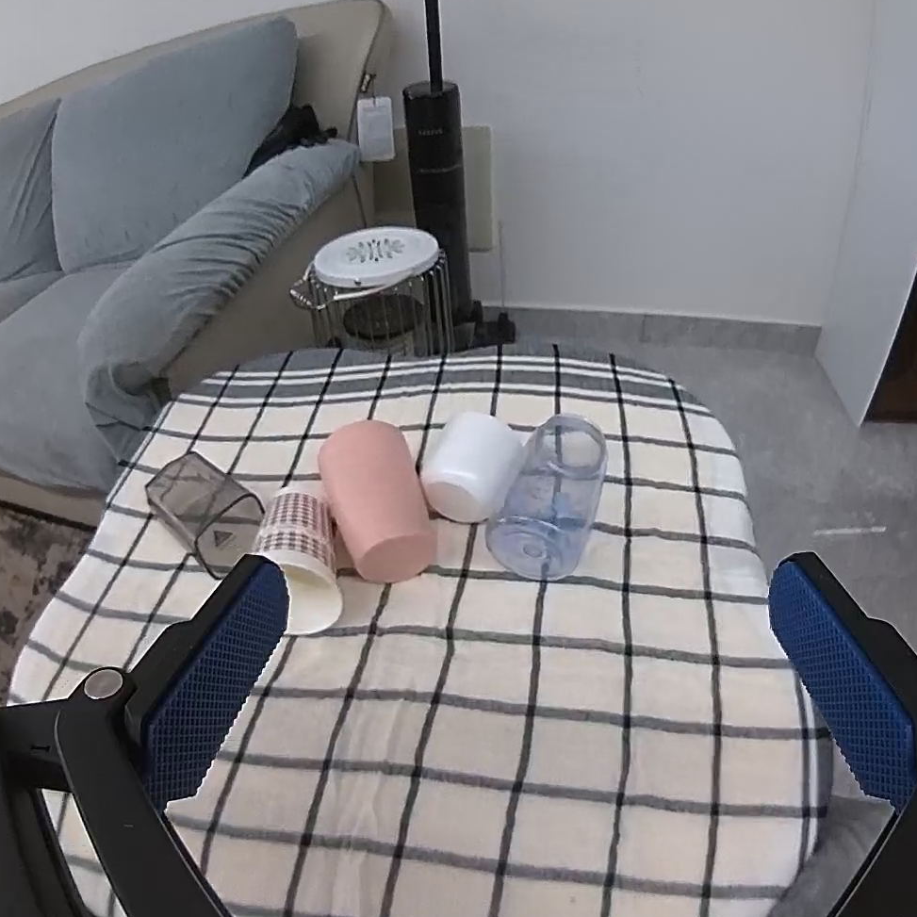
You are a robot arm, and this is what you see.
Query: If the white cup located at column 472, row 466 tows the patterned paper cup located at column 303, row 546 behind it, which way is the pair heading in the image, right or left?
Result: Right
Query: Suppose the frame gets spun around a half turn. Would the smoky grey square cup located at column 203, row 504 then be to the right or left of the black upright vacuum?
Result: Right
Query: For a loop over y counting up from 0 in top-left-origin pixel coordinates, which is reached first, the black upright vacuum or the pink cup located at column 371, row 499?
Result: The black upright vacuum
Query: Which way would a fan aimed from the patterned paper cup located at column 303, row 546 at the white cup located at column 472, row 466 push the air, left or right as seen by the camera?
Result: Right
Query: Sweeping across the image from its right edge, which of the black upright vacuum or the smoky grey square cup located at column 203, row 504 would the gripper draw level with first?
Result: The black upright vacuum
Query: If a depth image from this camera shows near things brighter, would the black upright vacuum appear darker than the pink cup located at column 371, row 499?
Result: Yes
